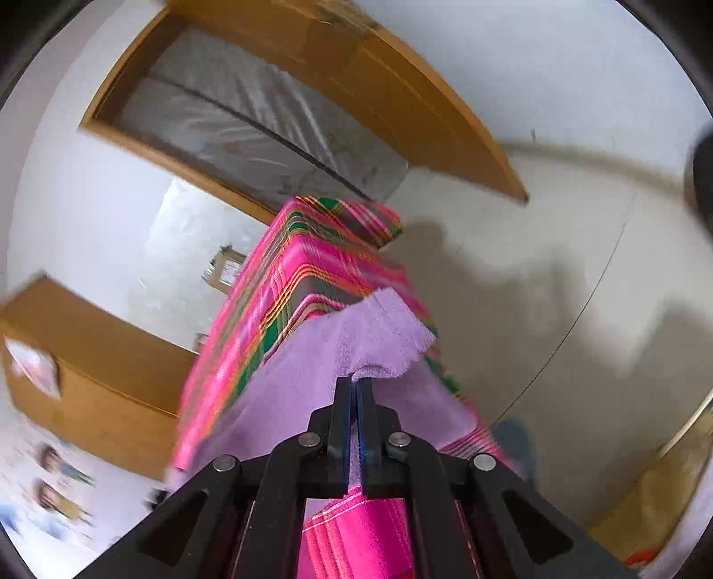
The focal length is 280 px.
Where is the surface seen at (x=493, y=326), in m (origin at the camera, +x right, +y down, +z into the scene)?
(0.455, 0.044, 0.809)

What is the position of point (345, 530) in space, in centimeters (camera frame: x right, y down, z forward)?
(-0.4, 10.2, 9.8)

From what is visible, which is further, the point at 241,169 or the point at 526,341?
the point at 241,169

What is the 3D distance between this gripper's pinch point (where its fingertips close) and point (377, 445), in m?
0.052

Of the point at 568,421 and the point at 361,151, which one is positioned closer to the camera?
the point at 568,421

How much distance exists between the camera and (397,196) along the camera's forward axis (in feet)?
5.444

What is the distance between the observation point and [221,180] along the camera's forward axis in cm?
129.2

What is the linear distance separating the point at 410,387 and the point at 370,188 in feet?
5.850

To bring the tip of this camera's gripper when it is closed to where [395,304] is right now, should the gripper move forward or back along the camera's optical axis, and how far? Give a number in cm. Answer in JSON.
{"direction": "forward", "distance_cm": 2.9}

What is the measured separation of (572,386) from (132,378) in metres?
1.811

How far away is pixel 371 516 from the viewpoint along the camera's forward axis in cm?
9.8

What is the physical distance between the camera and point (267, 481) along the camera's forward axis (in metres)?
0.060

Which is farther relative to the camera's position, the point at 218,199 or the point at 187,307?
the point at 187,307

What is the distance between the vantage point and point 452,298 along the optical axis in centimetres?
99.8

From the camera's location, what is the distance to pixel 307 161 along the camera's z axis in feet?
4.896

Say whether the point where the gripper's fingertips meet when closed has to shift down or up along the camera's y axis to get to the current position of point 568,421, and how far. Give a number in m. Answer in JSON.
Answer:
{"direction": "down", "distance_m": 0.241}

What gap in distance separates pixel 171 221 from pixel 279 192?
0.681 meters

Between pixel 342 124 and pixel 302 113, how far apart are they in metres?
0.259

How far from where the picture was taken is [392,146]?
1.520 metres

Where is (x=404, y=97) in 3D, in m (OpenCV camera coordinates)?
(0.185, -0.790, 0.759)

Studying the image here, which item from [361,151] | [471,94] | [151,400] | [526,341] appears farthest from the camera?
[361,151]

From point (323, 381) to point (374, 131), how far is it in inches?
69.17

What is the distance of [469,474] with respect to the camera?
65 millimetres

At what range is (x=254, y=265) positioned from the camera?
56.7cm

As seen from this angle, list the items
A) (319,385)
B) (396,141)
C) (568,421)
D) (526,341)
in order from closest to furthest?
(319,385) < (568,421) < (526,341) < (396,141)

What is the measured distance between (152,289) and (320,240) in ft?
4.727

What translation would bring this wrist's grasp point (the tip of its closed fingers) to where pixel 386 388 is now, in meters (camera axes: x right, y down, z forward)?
(0.017, 0.006, 0.021)
